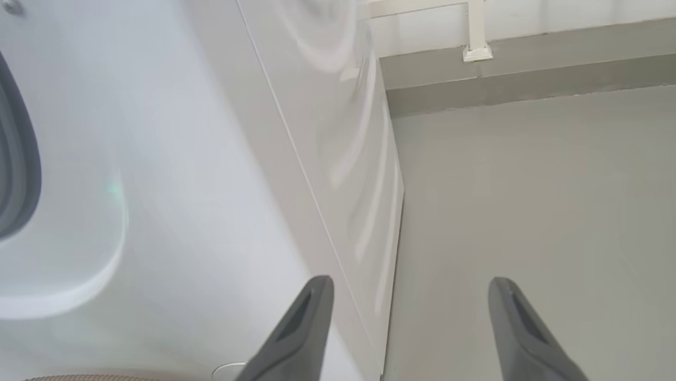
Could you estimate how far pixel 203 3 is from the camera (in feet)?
0.64

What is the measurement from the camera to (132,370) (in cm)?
41.2

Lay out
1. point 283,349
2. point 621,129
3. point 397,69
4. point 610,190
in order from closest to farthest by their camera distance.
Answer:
point 283,349 → point 610,190 → point 621,129 → point 397,69

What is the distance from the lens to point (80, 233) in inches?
12.39

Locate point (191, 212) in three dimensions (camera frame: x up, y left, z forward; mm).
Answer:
(-15, 90, 253)

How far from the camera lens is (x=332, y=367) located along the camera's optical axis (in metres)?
0.35

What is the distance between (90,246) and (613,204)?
63.9cm

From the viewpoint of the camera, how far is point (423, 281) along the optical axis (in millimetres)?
529

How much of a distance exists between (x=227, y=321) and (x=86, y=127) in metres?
0.17

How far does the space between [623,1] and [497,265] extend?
78.9 cm

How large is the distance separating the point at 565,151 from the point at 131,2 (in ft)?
2.29

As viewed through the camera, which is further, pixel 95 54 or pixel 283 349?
pixel 95 54

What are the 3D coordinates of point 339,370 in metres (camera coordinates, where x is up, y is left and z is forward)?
(-0.165, 0.001, 0.349)

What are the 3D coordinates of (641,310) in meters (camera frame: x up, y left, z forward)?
(-0.138, -0.350, 0.397)

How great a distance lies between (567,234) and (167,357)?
517 mm

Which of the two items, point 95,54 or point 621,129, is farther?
point 621,129

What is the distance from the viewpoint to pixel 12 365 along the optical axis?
45.3 centimetres

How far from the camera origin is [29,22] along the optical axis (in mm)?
213

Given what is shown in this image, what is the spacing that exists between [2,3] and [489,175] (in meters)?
0.64

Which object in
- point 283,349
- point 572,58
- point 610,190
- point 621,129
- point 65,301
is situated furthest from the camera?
point 572,58

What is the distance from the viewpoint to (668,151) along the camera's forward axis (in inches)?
23.35

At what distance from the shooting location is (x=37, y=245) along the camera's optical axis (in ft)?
1.11
